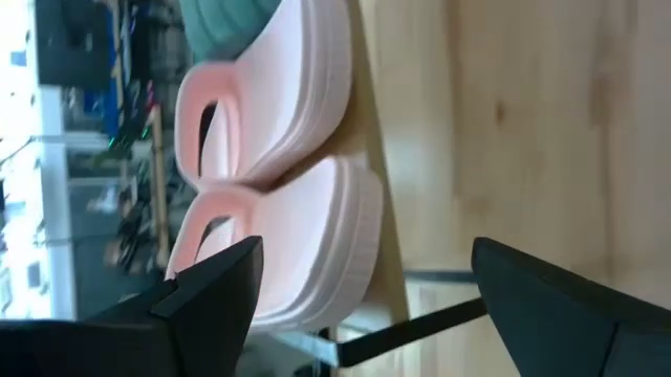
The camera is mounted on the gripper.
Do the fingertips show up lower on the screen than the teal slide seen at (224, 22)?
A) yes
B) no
A

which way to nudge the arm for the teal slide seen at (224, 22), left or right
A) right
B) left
B

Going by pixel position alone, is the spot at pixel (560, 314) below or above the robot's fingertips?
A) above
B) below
B

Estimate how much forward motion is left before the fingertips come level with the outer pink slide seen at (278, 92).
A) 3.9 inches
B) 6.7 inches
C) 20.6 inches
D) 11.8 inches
A

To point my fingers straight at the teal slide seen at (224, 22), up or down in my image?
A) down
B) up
B

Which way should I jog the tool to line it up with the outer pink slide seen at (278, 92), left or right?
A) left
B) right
A

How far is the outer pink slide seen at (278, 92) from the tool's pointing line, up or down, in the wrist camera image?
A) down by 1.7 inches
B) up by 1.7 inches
B

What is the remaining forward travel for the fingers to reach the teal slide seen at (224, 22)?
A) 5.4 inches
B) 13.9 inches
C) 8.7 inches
A

